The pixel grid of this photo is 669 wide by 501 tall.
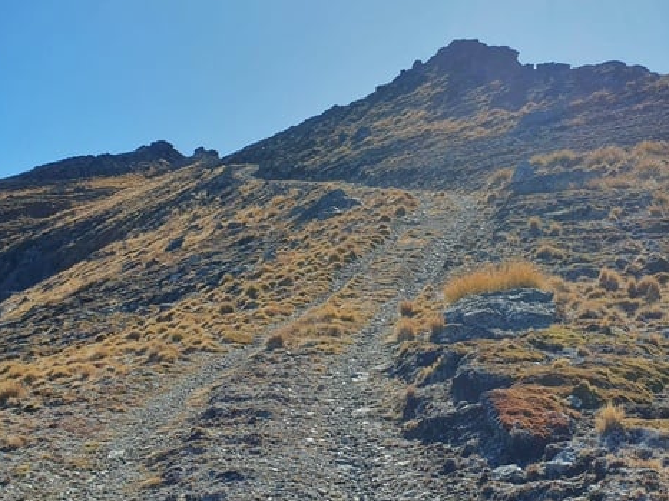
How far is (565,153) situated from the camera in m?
47.9

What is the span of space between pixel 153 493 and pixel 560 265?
18.8m

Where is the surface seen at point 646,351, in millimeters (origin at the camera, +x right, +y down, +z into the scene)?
(7394, 2371, 16217)

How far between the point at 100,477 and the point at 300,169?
65775 mm

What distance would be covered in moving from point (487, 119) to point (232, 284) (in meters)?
49.3

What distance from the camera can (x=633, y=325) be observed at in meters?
19.0

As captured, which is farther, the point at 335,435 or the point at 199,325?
the point at 199,325

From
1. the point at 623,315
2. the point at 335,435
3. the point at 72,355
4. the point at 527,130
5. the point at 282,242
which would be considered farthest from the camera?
the point at 527,130

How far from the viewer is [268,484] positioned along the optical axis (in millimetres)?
11757

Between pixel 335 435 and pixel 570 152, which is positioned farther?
pixel 570 152

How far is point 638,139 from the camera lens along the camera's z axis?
48.4 metres

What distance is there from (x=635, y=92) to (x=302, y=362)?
58759mm

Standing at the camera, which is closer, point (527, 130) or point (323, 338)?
point (323, 338)

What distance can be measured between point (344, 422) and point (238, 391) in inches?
138

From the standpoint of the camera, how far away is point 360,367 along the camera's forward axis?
64.5 ft

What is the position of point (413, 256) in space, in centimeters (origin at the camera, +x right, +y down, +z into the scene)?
(399, 29, 3459)

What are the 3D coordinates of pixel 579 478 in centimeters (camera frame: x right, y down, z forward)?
(350, 324, 994)

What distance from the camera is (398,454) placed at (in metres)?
12.9

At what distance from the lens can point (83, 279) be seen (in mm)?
52405

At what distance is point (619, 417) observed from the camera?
1142 centimetres

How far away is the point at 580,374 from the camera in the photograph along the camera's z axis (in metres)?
13.9

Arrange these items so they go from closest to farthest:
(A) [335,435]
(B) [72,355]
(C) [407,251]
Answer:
(A) [335,435] < (B) [72,355] < (C) [407,251]

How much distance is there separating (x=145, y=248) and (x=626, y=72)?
2251 inches
